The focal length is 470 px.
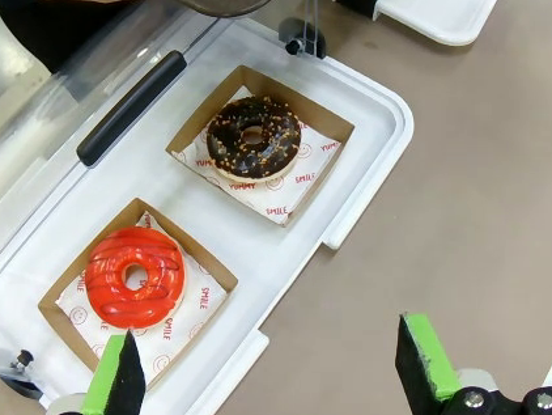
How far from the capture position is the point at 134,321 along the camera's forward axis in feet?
1.292

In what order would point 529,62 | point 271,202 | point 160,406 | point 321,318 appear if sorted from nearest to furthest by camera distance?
1. point 160,406
2. point 321,318
3. point 271,202
4. point 529,62

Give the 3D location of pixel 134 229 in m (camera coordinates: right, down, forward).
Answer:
(-0.129, 0.021, 0.418)

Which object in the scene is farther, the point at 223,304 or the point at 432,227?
the point at 432,227

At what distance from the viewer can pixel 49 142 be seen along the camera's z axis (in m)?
0.296

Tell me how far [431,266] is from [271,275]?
0.155 metres

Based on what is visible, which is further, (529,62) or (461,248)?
(529,62)

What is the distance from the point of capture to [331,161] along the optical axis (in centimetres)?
46.4

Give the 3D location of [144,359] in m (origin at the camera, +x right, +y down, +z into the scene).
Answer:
(-0.118, 0.138, 0.403)

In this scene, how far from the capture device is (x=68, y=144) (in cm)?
29.3

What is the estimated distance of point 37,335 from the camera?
39.1cm

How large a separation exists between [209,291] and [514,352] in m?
0.302

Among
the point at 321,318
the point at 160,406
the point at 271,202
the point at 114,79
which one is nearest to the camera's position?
the point at 114,79

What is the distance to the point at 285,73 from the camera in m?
0.513

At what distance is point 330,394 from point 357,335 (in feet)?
0.195

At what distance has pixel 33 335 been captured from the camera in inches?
15.39

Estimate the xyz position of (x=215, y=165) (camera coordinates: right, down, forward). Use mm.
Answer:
(-58, -40, 451)

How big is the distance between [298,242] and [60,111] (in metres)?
0.242

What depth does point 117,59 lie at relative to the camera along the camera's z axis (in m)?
0.317

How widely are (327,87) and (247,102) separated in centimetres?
9.4

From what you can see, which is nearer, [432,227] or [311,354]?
[311,354]

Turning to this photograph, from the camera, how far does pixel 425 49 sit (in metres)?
0.541

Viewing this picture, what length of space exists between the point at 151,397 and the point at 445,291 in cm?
29.1
